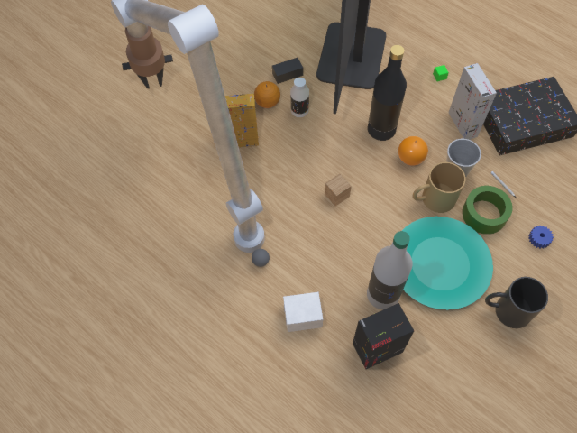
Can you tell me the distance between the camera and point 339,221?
1568 mm

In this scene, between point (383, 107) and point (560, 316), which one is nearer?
point (560, 316)

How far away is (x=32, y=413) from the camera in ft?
4.48

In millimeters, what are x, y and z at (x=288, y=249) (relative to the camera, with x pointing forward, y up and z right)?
(1535, -79, -1)

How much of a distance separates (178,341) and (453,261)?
2.179 feet

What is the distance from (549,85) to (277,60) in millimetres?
733

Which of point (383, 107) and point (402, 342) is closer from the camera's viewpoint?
point (402, 342)

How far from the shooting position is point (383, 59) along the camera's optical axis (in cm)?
180.0

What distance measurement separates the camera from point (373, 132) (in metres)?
1.66

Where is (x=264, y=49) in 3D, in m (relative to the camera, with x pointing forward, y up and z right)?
(1.824, 0.477, -0.068)

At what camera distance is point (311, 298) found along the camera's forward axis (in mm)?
1417

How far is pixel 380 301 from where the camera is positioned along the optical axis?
1421 millimetres

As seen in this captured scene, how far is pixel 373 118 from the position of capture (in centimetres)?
161.5

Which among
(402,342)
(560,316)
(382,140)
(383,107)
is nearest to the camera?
(402,342)

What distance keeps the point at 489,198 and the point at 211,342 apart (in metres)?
0.76

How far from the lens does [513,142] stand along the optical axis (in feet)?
5.27

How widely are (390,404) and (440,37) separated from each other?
1051 millimetres

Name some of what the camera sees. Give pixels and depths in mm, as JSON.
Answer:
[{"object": "box", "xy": [471, 101], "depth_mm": 1565}, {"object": "ball", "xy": [260, 257], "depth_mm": 1481}]
